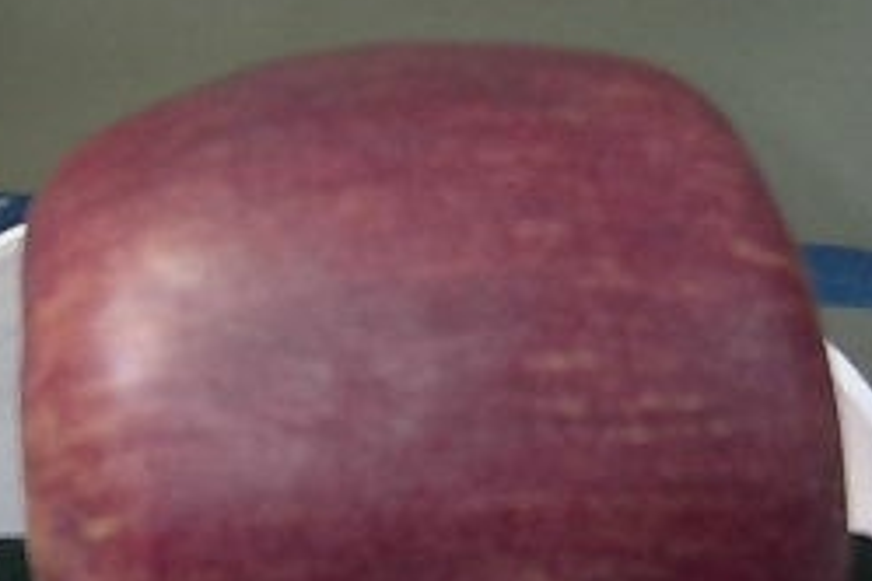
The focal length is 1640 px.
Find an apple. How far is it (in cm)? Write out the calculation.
Position in the image: (443, 554)
Edge pixels: (29, 492), (837, 444)
Span in pixels = sqrt((837 - 29)^2 + (492 - 444)^2) = 809 px
Real span ≈ 6.6 cm
Distance from the camera = focal length * real span / span in pixels = 1640 * 6.6 / 809 = 13.4 cm
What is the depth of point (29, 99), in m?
0.245
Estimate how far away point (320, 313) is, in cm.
12.7
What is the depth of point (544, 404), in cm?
12.6
